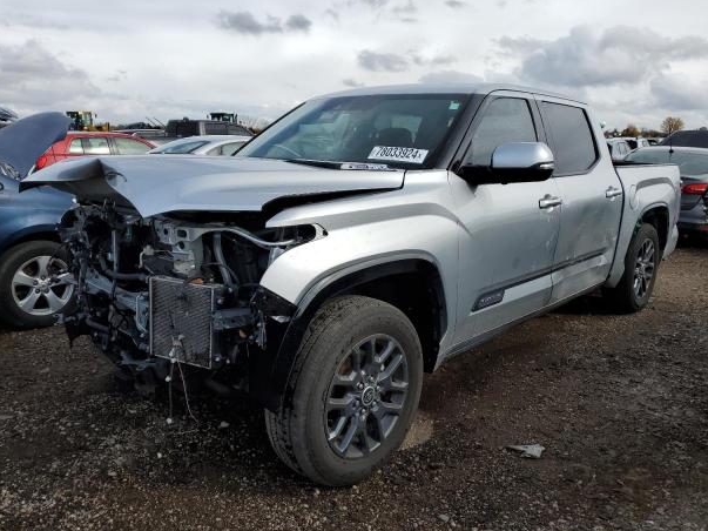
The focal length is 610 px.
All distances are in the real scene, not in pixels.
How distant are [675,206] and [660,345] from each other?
162cm

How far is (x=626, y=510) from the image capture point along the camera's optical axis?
2641mm

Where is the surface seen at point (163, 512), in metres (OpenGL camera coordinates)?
(-0.78, -1.02, -2.54)

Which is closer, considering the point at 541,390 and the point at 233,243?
the point at 233,243

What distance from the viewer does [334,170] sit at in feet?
9.23

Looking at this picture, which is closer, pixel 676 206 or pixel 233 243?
pixel 233 243

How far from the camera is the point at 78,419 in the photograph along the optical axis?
10.9ft

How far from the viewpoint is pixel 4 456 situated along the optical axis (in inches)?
117

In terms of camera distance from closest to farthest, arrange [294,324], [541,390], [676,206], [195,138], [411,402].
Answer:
[294,324] → [411,402] → [541,390] → [676,206] → [195,138]

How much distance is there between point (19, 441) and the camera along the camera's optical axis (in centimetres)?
311

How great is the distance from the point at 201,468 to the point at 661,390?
2855 millimetres

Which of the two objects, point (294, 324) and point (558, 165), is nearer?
point (294, 324)

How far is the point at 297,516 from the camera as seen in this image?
255 centimetres

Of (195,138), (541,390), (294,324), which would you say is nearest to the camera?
(294,324)

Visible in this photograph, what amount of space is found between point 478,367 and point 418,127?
5.69 ft

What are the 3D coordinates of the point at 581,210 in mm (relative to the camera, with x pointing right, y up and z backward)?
(1495, 359, -4024)

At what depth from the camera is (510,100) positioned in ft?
12.1

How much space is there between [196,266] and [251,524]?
3.50 ft

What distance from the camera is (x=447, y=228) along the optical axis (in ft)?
9.69

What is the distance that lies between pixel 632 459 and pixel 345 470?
1.47 metres

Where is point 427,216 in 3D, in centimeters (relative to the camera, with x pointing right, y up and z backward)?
(35, 23, -289)

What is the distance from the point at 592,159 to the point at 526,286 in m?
1.38

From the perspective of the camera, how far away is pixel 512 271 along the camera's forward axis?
3443 millimetres
